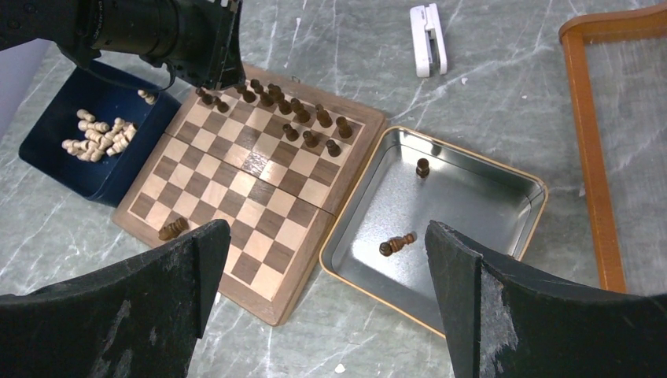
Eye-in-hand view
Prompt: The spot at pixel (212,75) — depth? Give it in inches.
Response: 13.7 in.

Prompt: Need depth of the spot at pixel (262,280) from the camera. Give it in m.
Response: 0.401 m.

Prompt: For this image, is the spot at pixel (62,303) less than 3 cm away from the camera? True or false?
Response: False.

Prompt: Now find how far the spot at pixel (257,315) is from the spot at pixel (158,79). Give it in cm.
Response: 42.4 cm.

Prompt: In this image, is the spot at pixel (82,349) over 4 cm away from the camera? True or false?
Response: True.

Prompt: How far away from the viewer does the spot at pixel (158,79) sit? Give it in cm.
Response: 56.5 cm.

